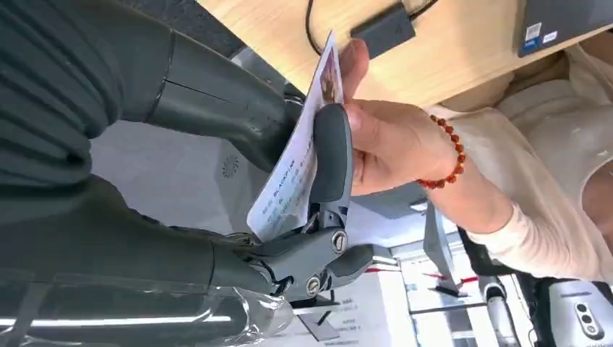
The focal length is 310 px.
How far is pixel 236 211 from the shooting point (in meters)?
1.101

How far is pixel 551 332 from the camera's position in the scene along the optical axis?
1.343 metres

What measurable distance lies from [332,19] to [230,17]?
0.398 ft

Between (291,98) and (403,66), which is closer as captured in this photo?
(403,66)

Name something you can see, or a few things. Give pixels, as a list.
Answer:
- white printed card (293, 177)

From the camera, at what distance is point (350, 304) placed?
4944 mm

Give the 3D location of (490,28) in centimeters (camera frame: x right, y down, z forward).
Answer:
(25.0, -20.1, 42.2)

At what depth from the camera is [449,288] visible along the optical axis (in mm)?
3114

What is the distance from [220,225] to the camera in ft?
11.246

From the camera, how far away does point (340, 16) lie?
0.377 metres

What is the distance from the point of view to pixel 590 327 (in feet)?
4.121

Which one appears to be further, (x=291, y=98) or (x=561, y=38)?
(x=291, y=98)

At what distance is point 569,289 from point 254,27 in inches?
65.31

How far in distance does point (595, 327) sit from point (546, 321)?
16.3 cm

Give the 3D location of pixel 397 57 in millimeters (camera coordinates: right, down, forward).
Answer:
(131, -170, 449)

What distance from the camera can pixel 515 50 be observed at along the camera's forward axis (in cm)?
46.3

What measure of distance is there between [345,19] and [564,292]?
1.586m
